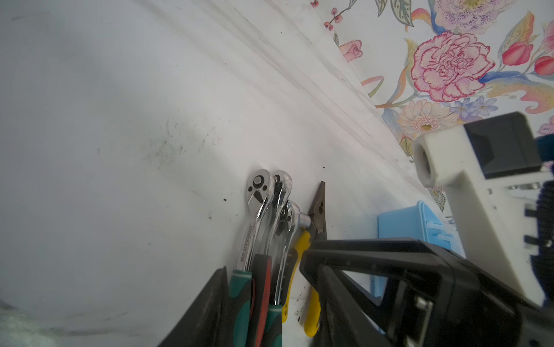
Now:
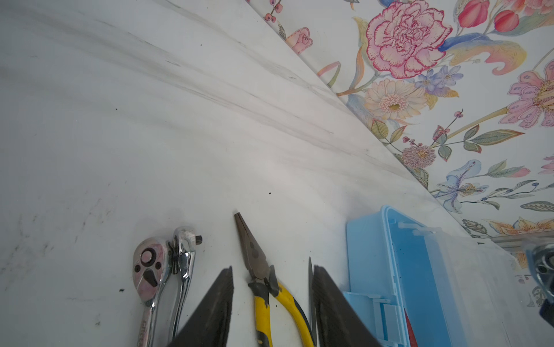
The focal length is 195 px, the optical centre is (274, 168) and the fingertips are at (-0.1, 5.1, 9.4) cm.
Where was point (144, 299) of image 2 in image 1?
[253, 210]
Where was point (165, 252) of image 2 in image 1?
[272, 181]
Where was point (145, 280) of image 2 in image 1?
[255, 198]
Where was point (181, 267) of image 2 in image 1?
[279, 196]
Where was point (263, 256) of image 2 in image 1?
[324, 215]
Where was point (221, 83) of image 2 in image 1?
[294, 68]
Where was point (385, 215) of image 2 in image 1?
[421, 209]
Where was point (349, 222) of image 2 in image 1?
[381, 214]
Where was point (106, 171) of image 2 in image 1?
[219, 109]
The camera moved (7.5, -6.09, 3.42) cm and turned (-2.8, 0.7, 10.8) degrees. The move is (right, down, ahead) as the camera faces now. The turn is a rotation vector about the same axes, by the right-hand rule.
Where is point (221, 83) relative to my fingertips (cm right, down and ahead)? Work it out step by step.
In image 1: (294, 68)
Lens distortion: small
Corrected for the turn = (294, 68) rotated by (2.8, -0.7, -10.8) degrees = (272, 54)
Disparity in x = 272 - 221 = 51 px
Pixels from centre = 272 - 274 = -2 px
Depth = (focal length * move right - pixels from centre * move ahead) / disparity = (195 * 7.5 - (-2) * 3.42) / 51 = (1462.5 - (-6.84)) / 51 = 1469.34 / 51 = 28.8 cm
Right of the camera: about -7.9 cm
Down from the camera: about -11.8 cm
Offset = (right, down, depth) - fingertips = (-7.9, -11.8, 28.8) - (-0.1, 5.1, 9.4) = (-7.8, -16.9, 19.4) cm
Would closing now pinch that exact spot? no
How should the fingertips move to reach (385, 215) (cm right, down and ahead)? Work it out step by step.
In image 1: (421, 209)
Lens distortion: small
Corrected for the turn = (421, 209) rotated by (2.8, -0.7, -10.8) degrees = (421, 171)
Disparity in y = 171 - 215 = -44 px
Pixels from centre = 171 - 168 = 3 px
Depth = (focal length * move down - pixels from centre * move ahead) / disparity = (195 * (-6.09) - 3 * 3.42) / (-44) = (-1187.55 - 10.26) / (-44) = -1197.81 / (-44) = 27.2 cm
Right of the camera: about 15.5 cm
Down from the camera: about 6.1 cm
Offset = (right, down, depth) - fingertips = (15.5, 6.1, 27.2) - (-0.1, 5.1, 9.4) = (15.6, 1.0, 17.8) cm
Would closing now pinch that exact spot? no
